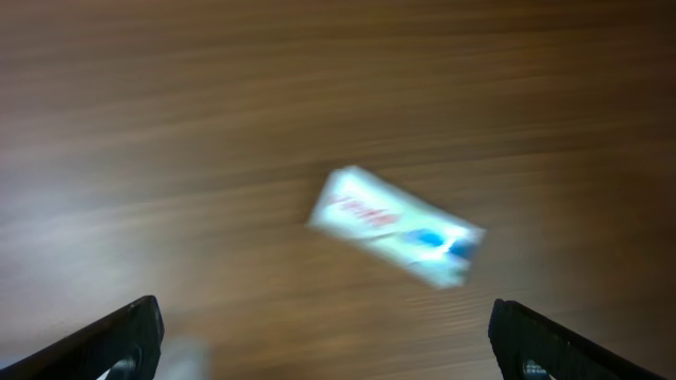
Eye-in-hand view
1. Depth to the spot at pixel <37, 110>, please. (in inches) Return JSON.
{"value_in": 11.7}
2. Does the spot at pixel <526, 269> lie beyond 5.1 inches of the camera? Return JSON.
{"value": true}
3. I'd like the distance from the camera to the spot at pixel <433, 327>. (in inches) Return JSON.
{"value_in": 11.5}
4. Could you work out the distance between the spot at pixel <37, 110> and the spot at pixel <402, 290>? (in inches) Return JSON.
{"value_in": 14.0}
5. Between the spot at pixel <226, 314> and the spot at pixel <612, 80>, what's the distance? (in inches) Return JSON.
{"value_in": 16.6}
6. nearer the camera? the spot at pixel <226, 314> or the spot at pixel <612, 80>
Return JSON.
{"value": "spot at pixel <226, 314>"}
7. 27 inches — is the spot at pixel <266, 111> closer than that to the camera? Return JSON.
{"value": true}
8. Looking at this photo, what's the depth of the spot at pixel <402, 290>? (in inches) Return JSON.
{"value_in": 11.6}
